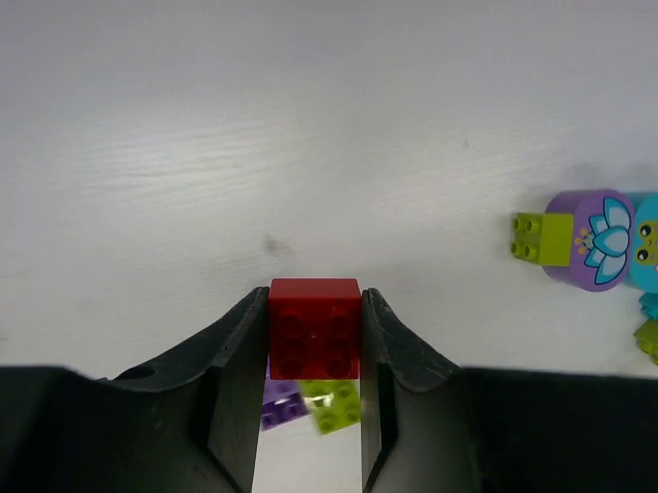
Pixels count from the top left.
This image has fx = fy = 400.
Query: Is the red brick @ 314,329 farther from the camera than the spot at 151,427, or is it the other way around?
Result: The red brick @ 314,329, by depth.
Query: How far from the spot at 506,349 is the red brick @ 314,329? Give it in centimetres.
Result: They're about 19.8 cm apart.
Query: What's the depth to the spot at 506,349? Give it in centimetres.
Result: The camera is 27.9 cm from the spot at 506,349.
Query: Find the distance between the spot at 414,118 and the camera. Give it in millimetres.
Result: Its depth is about 256 mm.
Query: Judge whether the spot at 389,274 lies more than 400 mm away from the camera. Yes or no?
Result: no
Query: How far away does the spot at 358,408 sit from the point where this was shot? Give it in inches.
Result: It's roughly 9.4 in from the lens.
